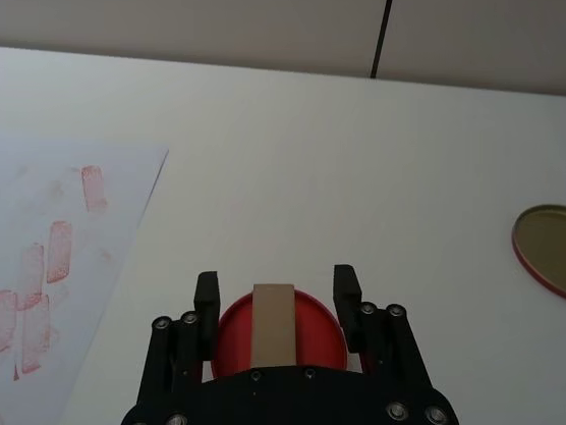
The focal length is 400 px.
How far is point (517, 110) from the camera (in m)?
0.31
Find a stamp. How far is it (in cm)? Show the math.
Pixel: (273, 322)
Endpoints: (251, 325), (294, 325)
Span in the image = 294 - 251 = 43 px
Actual span ≈ 1.7 cm
Depth = focal length × actual span / span in the image = 400 × 1.7 / 43 = 15.8 cm
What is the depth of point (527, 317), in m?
0.20
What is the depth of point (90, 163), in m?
0.27
